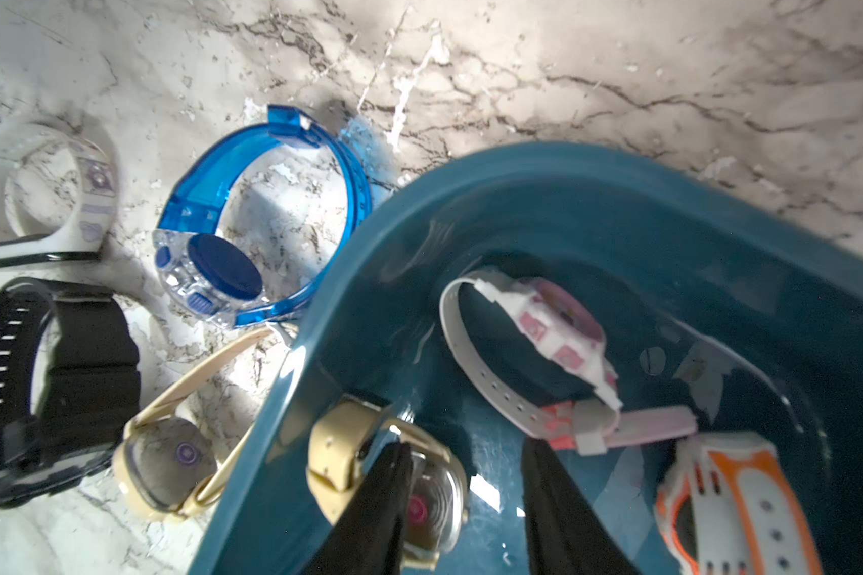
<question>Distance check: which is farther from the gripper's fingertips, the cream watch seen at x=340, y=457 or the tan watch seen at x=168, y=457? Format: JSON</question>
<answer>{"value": "tan watch"}</answer>
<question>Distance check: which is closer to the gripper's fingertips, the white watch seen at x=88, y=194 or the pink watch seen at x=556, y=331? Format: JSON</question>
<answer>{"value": "pink watch"}</answer>
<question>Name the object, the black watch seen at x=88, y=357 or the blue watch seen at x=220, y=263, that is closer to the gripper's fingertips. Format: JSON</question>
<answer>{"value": "blue watch"}</answer>
